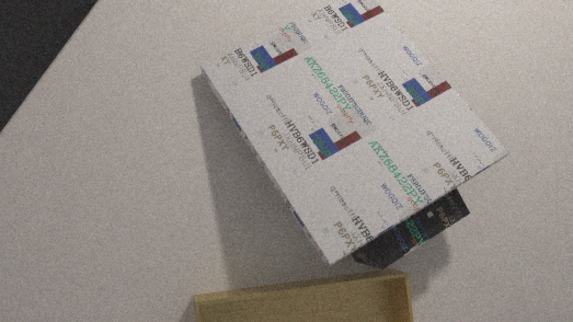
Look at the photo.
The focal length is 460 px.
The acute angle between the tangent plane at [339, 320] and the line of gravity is 90 deg.
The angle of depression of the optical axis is 75 deg.
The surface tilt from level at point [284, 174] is 20 deg.
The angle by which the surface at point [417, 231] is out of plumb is 90 deg.
